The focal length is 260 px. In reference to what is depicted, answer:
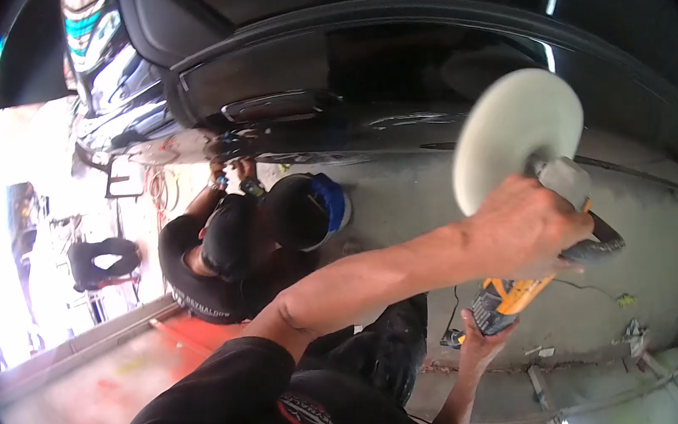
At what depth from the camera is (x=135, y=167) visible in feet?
6.607

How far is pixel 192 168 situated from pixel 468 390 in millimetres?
2120

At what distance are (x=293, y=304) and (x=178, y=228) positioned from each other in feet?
2.155

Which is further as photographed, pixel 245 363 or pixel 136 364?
pixel 136 364

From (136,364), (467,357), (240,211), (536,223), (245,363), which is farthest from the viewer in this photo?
(136,364)

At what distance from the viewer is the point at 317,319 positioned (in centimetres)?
25.0

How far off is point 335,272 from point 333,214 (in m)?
0.711

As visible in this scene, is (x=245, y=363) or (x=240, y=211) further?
(x=240, y=211)

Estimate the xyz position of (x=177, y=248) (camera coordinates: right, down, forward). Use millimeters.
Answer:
(-509, 103, 695)

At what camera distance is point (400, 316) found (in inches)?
29.88

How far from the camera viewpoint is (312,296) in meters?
0.258

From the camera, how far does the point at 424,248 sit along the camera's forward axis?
8.59 inches

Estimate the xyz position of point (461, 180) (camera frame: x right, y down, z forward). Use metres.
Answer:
(0.148, -0.040, 0.289)

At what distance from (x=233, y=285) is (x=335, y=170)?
0.772 meters

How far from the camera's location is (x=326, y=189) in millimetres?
949

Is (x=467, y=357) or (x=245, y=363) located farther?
(x=467, y=357)

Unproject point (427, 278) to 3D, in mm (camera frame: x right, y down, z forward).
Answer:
(75, 57, 206)

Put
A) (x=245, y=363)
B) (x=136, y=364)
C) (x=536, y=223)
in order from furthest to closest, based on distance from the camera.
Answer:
(x=136, y=364) → (x=245, y=363) → (x=536, y=223)

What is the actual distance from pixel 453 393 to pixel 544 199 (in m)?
0.381

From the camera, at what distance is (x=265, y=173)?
4.537 ft

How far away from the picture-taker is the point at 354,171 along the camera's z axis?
4.172ft

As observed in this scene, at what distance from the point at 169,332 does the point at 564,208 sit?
187.1 cm

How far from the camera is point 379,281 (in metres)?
0.227
